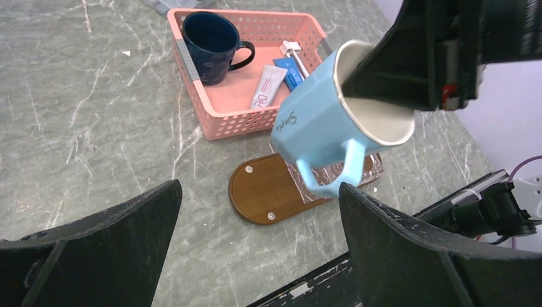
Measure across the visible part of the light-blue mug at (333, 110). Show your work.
Real size ≈ 7.5 cm
Endpoints: (305, 79), (371, 153)
Size in the image = sqrt((371 - 305)^2 + (153 - 79)^2) = 99 px
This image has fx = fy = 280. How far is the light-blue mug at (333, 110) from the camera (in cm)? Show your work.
Depth = focal length * real size / size in the image = 280 * 7.5 / 99 = 21.2 cm
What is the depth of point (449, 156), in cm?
66.2
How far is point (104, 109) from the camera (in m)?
0.40
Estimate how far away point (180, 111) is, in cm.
44.7
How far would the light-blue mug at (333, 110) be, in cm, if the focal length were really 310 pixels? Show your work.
Depth = focal length * real size / size in the image = 310 * 7.5 / 99 = 23.5 cm
